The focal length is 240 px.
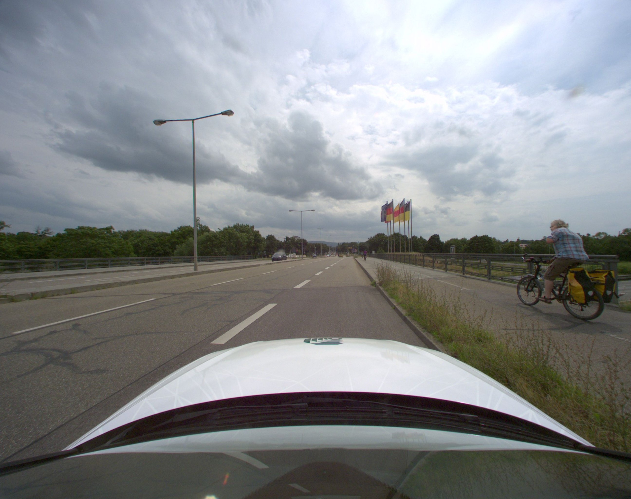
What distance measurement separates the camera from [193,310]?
241 inches

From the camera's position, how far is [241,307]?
651 cm

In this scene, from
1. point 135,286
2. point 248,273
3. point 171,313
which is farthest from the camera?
point 248,273

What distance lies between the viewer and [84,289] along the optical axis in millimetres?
8476

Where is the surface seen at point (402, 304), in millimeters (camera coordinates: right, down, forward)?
(2096, 1410, 5991)

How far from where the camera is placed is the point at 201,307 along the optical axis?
21.0ft

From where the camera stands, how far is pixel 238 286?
10.1 meters

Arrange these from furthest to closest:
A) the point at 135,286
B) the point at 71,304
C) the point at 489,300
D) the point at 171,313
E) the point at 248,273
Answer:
the point at 248,273
the point at 135,286
the point at 71,304
the point at 489,300
the point at 171,313

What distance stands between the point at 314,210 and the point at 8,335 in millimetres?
46826

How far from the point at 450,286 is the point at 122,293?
11.9m

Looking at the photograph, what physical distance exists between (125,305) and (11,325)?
197 cm

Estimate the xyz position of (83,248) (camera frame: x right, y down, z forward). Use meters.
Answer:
(-59.23, 0.02, 59.15)

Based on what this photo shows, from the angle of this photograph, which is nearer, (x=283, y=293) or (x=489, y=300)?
(x=489, y=300)

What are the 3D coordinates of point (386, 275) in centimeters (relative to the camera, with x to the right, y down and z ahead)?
(244, 100, 867)

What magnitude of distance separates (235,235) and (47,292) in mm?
49319

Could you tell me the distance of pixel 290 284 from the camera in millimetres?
10778

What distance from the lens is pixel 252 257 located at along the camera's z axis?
65.3 metres

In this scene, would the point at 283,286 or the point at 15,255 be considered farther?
the point at 15,255

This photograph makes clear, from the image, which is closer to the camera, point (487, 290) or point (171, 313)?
point (171, 313)

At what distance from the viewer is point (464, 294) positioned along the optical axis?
713 cm

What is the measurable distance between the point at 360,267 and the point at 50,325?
21036 mm

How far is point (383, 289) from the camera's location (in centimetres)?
854

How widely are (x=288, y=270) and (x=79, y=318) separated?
15.0 metres
